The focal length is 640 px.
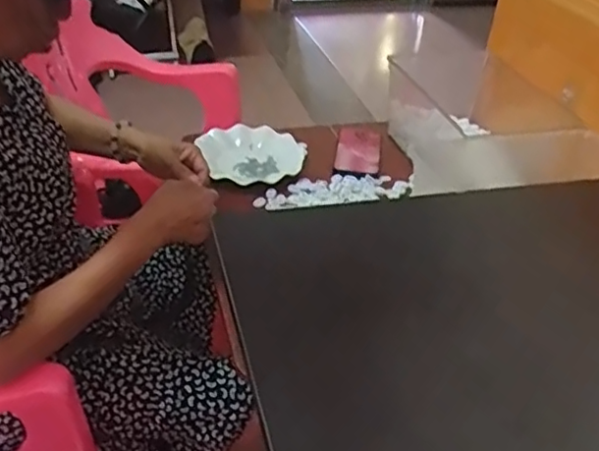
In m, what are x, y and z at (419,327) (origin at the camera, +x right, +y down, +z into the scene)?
(0.130, 0.111, 0.696)

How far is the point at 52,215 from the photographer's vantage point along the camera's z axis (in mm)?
814

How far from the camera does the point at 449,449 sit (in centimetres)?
71.3

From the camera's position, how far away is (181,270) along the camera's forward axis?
1111 millimetres

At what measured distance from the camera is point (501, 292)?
70.7 cm

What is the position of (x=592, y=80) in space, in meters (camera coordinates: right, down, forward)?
(0.438, -0.217, 0.966)

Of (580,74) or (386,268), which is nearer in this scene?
(386,268)

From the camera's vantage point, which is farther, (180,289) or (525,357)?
(180,289)

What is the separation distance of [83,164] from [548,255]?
0.781 m

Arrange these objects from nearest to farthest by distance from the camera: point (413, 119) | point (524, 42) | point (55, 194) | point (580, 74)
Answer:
point (55, 194) < point (580, 74) < point (524, 42) < point (413, 119)

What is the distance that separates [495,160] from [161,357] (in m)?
0.563

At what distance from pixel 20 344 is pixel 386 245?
0.421 m

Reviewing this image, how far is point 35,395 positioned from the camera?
0.761 m

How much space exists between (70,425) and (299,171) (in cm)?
53.0

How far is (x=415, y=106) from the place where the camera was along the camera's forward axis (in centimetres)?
122.7

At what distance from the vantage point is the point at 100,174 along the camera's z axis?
1.197m

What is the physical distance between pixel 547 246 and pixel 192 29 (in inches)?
94.82

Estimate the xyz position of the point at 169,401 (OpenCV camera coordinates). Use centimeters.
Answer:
(-17.7, 24.0, 86.9)

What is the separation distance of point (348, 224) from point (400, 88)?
65.7 cm

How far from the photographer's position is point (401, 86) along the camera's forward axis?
3.984ft

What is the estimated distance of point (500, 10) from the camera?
1.154 metres

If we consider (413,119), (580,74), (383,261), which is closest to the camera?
(383,261)
